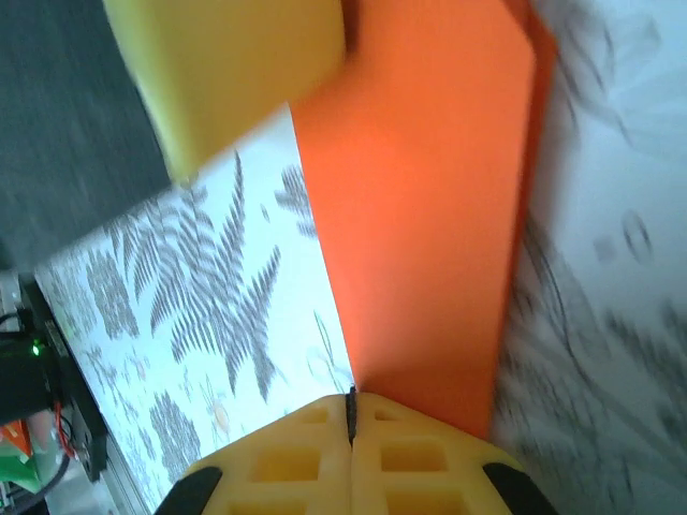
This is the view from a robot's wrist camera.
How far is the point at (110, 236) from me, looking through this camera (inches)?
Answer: 7.9 in
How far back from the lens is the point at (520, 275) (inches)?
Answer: 2.5 in
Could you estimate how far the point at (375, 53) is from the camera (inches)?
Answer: 2.8 in
